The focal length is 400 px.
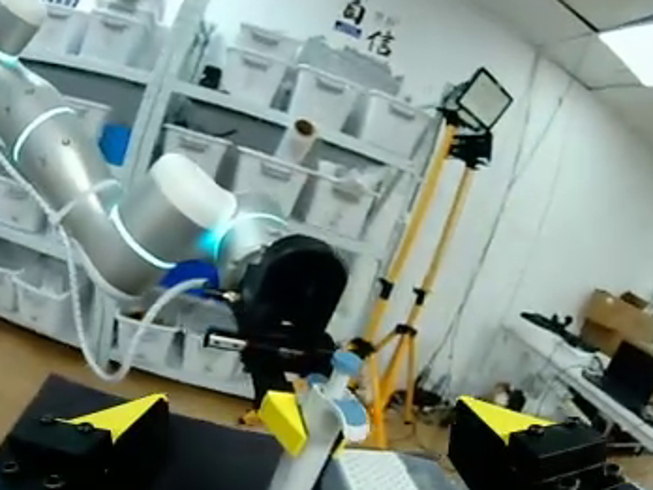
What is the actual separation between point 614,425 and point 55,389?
339.1 centimetres

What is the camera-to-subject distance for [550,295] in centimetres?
265.1

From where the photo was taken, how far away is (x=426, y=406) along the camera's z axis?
242.6cm

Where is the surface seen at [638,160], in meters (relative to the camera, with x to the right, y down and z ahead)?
(2.743, -0.774, 2.617)

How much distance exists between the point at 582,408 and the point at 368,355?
2044 millimetres

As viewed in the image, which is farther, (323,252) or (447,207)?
(447,207)

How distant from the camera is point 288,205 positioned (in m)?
1.588

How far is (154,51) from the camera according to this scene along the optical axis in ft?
5.574

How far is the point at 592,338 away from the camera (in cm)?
263.2

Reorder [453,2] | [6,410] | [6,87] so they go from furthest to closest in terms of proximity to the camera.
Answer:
[453,2]
[6,410]
[6,87]

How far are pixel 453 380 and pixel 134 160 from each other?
2.439 metres

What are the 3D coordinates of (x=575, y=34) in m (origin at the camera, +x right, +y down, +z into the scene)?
(1.560, -1.331, 1.861)

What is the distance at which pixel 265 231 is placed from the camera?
1.344ft

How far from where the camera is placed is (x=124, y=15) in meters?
1.369

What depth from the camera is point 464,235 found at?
7.879 ft

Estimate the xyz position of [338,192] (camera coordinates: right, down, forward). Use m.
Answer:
(0.051, -0.220, 1.648)

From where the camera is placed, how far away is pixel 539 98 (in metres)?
2.331

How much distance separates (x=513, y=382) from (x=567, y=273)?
94.4 cm

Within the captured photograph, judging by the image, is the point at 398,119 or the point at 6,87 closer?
the point at 6,87

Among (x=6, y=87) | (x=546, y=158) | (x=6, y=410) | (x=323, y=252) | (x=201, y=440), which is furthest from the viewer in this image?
(x=546, y=158)

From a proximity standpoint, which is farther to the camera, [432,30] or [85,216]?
[432,30]

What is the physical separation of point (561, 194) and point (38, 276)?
10.833 ft

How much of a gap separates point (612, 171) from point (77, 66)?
3.615 meters
